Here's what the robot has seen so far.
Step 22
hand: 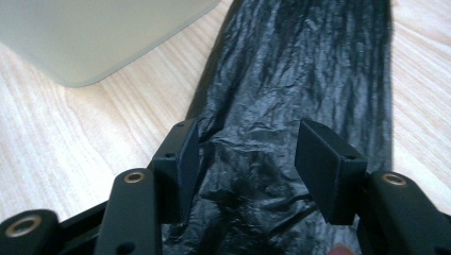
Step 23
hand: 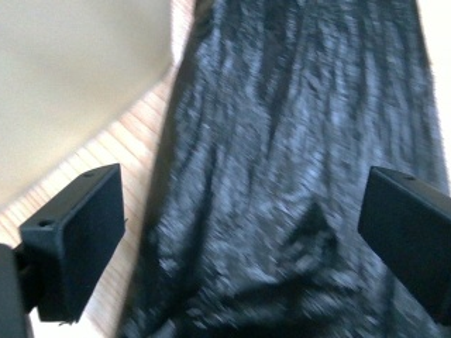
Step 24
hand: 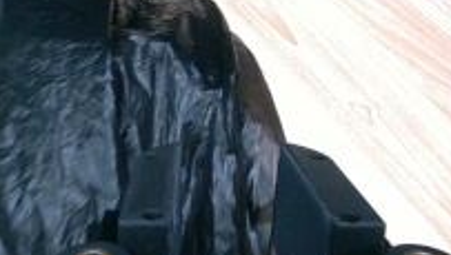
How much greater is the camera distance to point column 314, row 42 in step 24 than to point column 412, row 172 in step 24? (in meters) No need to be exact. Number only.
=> 0.06
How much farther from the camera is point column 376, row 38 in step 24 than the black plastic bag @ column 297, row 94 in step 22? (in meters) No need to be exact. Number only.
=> 0.24
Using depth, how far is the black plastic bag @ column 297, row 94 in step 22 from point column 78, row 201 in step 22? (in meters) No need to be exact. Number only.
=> 0.14
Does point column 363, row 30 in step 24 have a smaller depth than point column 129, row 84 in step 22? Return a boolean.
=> false
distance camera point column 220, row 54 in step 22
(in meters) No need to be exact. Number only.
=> 0.15
